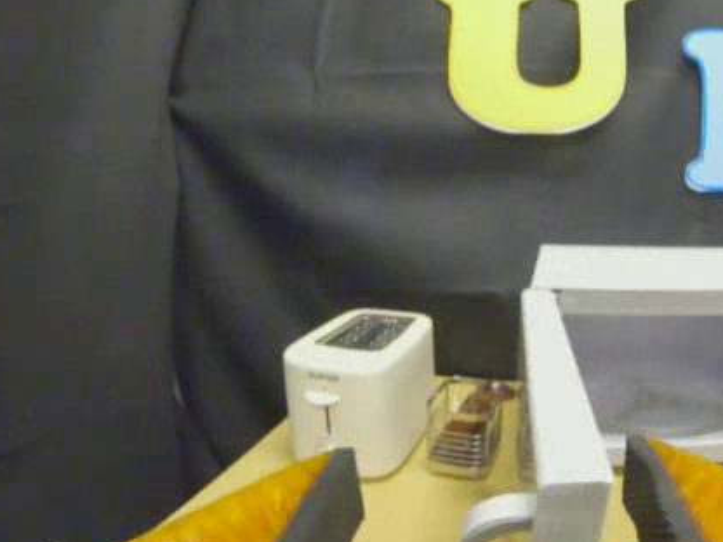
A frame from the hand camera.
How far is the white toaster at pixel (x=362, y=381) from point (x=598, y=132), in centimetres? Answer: about 59.2 centimetres
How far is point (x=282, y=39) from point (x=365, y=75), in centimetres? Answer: about 18.3 centimetres
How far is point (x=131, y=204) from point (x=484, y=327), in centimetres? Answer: about 63.4 centimetres
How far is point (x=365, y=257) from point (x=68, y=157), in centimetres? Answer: about 51.9 centimetres
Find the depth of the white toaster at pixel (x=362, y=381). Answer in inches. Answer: about 23.3 inches
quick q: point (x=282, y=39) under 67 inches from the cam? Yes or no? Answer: yes
